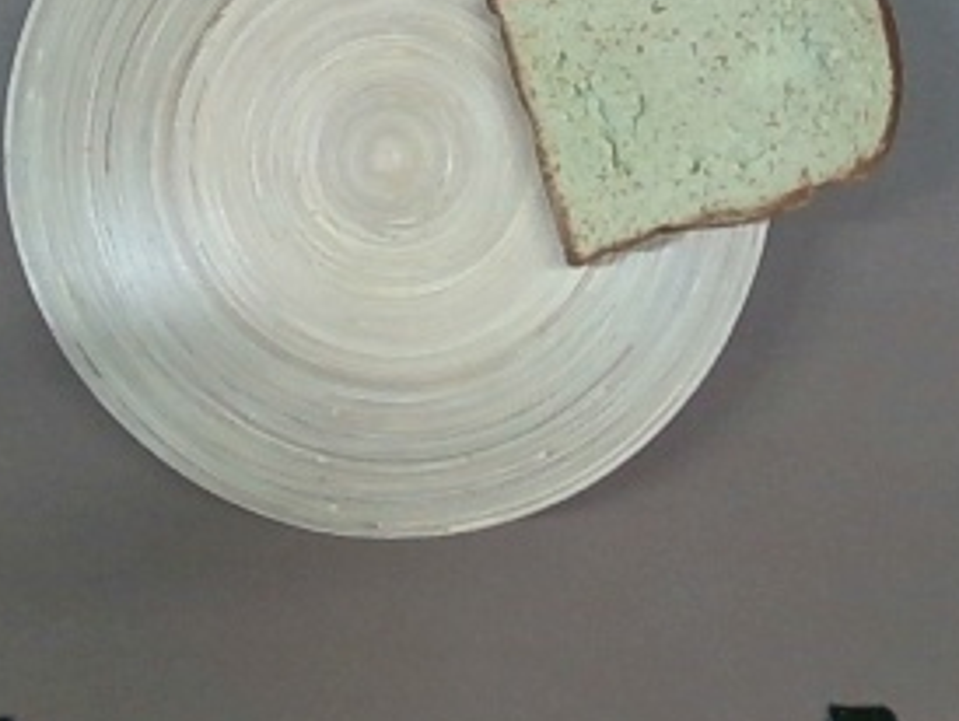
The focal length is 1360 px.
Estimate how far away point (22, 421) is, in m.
0.591
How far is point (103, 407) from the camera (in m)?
0.591
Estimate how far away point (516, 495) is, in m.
0.545
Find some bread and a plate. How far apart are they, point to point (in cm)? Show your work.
Bread: pixel (708, 68), depth ~ 50.1 cm
Plate: pixel (281, 211), depth ~ 56.5 cm
Offset in the image plane ~ 17.6 cm
Depth offset = 56.5 - 50.1 = 6.4 cm
Total distance = sqrt(offset in the image plane**2 + depth offset**2) = sqrt(17.6**2 + 6.4**2) = 18.7 cm
